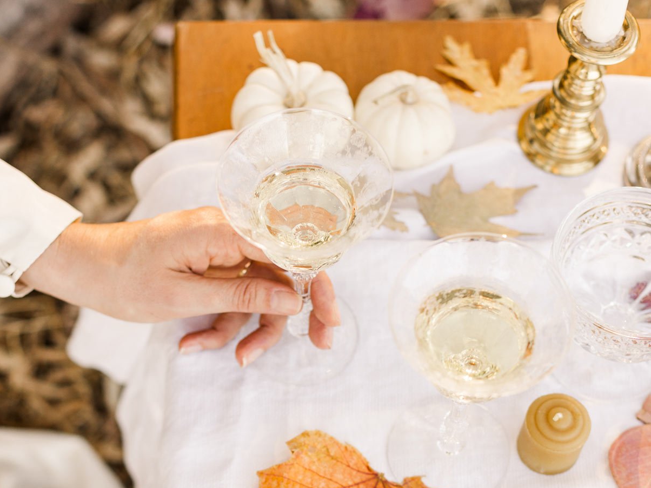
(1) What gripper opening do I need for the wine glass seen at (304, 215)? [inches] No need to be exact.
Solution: 4 inches.
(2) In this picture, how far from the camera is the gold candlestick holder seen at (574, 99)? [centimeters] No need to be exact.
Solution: 79 centimeters.
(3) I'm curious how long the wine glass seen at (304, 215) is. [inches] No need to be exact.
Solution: 6 inches.
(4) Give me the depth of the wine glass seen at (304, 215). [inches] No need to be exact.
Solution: 30 inches.
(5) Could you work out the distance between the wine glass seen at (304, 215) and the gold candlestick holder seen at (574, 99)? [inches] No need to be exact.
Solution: 7 inches.
